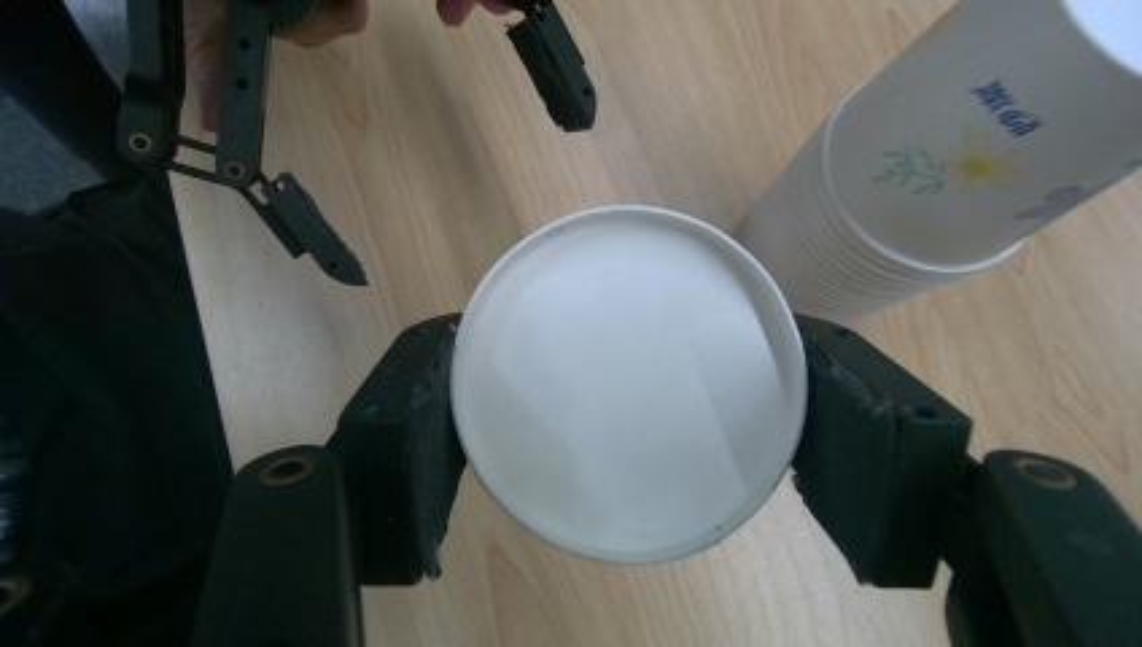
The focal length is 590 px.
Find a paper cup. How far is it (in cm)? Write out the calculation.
Location: (628, 365)
Opposite edges: (628, 208), (628, 562)
Size in pixels = 562 - 208 = 354 px
Physical size ≈ 5.3 cm
Depth = focal length · physical size / size in pixels = 590 · 5.3 / 354 = 8.8 cm
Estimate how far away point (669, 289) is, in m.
0.091
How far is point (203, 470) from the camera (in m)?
0.321
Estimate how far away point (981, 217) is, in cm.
15.5
